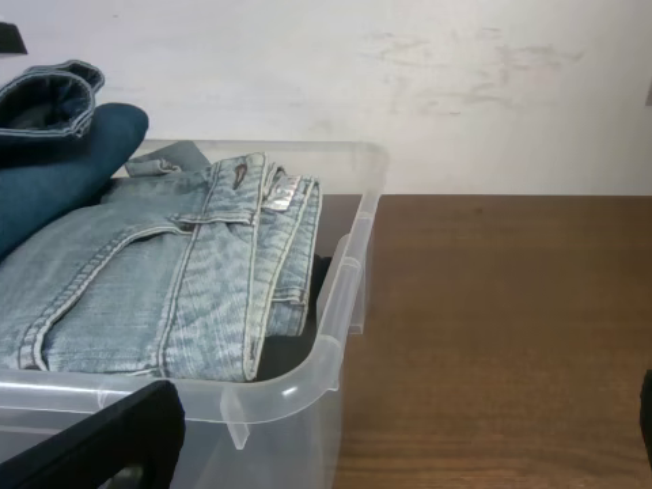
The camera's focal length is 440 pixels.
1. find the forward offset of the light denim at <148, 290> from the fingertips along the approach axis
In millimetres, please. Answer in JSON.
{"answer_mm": 122}
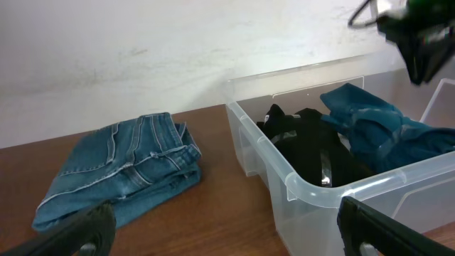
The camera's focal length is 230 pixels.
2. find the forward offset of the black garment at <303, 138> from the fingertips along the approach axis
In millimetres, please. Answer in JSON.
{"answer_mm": 215}
